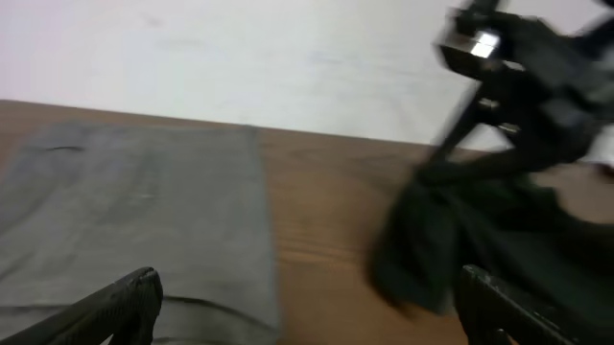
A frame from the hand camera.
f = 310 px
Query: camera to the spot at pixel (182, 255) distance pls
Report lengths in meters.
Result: 0.238 meters
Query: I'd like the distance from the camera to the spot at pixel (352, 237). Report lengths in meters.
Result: 0.370 meters
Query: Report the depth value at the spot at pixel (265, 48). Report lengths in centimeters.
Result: 52.3 centimeters
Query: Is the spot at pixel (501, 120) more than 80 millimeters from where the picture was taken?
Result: Yes
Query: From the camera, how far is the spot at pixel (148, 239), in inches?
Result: 9.7 inches
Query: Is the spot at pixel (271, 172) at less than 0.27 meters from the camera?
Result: No
